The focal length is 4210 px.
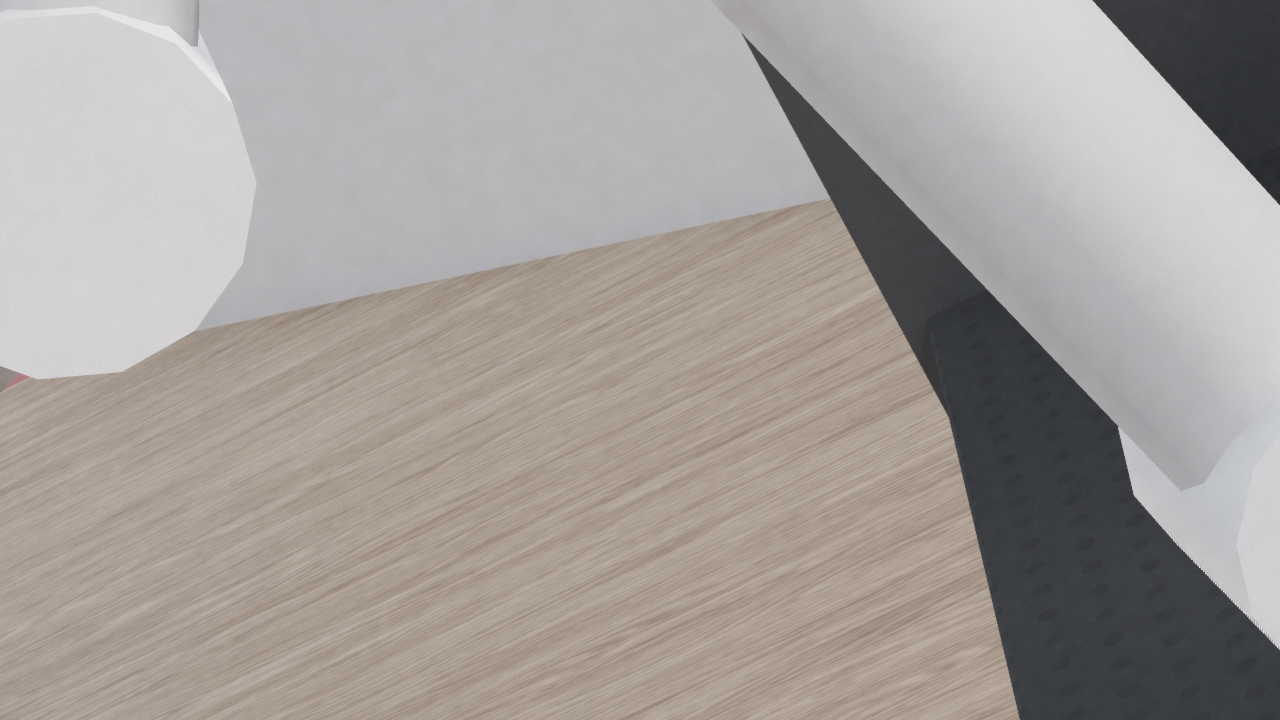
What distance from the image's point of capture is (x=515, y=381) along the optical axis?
4605 mm

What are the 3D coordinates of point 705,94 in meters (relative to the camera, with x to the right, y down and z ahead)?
(0.072, -0.292, 4.626)

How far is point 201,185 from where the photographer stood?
86.3 cm

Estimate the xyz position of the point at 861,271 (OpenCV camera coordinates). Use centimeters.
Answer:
(23.1, -9.2, 438.3)

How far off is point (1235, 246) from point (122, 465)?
418.9 centimetres

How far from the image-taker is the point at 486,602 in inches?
161.80

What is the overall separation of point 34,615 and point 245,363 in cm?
53.4

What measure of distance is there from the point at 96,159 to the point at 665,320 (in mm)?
3686

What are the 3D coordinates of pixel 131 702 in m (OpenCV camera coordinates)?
(-0.524, 0.353, 4.341)

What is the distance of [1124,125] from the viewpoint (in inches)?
34.74

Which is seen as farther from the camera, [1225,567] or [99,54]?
[1225,567]

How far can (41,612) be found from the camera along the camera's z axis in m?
4.709

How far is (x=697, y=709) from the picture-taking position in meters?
3.672

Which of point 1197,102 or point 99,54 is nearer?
point 99,54

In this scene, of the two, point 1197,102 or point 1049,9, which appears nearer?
point 1049,9

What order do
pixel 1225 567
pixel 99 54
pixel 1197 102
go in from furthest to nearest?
1. pixel 1197 102
2. pixel 1225 567
3. pixel 99 54

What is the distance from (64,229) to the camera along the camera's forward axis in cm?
86.0

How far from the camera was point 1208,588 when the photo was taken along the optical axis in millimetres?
1356

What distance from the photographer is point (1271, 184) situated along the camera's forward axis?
1.615 meters

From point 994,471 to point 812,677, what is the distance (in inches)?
83.30

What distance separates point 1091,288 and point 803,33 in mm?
84

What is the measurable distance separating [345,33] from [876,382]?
1034 mm

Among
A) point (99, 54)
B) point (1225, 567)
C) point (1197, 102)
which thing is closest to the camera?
point (99, 54)
